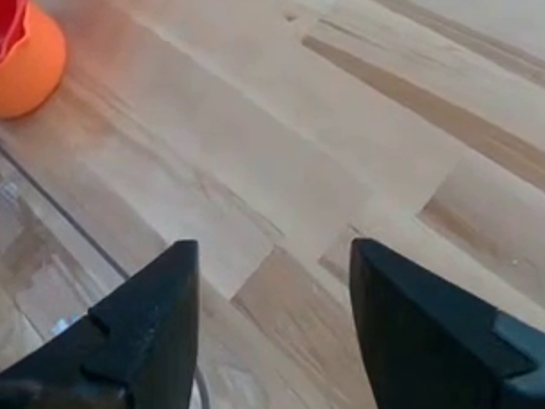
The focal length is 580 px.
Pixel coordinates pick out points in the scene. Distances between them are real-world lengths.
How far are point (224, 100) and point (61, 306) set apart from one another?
149mm

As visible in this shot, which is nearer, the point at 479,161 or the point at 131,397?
the point at 131,397

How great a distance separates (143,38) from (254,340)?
0.674 feet

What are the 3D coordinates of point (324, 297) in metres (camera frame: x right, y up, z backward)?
(0.024, -0.044, -0.286)

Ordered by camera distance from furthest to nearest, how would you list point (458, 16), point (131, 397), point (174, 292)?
point (458, 16)
point (174, 292)
point (131, 397)

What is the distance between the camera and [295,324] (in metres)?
0.286

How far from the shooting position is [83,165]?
35.0cm

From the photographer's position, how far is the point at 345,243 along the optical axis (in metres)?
0.291

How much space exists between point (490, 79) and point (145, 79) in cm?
19.9

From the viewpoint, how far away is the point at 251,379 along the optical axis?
283mm

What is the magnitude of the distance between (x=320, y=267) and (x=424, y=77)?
0.113 metres

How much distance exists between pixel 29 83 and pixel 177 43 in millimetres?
97

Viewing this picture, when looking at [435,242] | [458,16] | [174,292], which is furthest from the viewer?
[458,16]

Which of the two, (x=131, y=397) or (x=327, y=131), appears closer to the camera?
(x=131, y=397)

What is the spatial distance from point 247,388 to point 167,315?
0.221 meters

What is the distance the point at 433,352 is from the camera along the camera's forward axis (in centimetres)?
7.7

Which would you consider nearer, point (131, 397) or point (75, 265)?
point (131, 397)

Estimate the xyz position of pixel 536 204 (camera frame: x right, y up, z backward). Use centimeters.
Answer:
(11.9, 0.1, -27.2)

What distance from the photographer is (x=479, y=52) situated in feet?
0.987

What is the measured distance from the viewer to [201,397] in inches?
11.31

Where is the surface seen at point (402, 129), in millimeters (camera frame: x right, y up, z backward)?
(66, 39, -300)

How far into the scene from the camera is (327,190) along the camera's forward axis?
0.302 meters

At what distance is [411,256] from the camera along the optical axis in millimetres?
281
